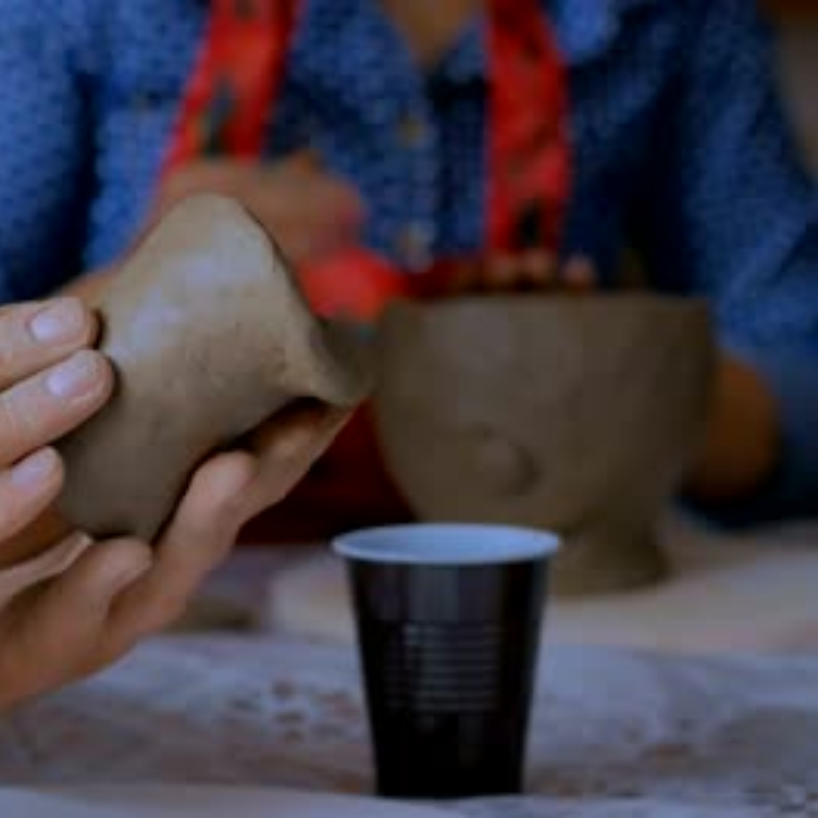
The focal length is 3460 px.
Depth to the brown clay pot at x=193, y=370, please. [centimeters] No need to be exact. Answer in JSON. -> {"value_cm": 92}
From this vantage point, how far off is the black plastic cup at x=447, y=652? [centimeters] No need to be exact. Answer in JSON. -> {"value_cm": 100}
